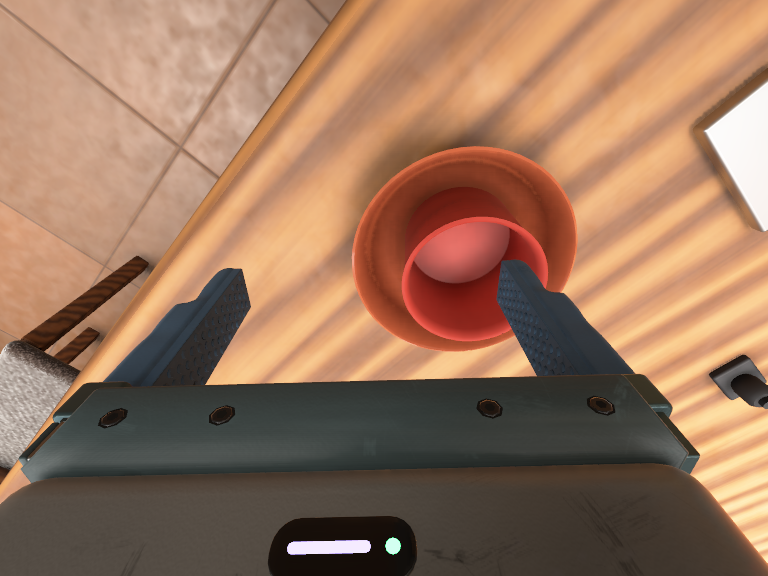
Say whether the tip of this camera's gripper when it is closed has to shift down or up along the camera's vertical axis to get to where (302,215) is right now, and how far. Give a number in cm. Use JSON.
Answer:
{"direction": "up", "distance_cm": 6.1}

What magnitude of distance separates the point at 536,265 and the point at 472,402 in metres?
0.203

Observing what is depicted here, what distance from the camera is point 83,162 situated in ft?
3.429

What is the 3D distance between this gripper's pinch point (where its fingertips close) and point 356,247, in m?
0.116

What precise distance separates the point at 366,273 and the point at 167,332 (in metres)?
0.195

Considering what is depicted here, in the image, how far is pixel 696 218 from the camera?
32.4cm

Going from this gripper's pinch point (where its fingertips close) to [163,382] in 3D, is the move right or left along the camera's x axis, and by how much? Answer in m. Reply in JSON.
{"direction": "left", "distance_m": 0.055}

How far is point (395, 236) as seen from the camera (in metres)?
0.316

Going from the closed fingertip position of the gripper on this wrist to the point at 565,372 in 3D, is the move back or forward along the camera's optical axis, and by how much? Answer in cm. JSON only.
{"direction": "back", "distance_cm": 6.1}

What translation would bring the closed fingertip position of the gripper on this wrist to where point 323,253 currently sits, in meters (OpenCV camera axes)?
(-0.050, -0.030, 0.174)

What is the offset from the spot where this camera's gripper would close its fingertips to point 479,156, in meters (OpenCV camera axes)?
(0.071, -0.089, 0.093)

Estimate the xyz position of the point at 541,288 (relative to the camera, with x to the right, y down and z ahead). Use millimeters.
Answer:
(57, 0, 135)

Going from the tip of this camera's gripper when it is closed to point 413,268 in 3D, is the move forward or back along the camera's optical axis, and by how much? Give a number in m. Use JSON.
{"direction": "forward", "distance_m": 0.149}

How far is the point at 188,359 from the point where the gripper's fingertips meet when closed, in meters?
0.078

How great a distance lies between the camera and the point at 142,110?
982mm

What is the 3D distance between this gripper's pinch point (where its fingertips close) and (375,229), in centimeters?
14.4

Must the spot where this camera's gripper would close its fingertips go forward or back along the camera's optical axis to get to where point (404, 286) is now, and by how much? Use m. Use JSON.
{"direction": "forward", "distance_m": 0.090}

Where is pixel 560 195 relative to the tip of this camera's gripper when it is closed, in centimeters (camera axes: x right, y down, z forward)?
(12.8, -6.3, 9.4)

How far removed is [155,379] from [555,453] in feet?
0.318

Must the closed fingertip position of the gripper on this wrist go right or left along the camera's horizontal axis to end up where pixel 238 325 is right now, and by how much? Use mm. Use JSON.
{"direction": "left", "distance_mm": 55}
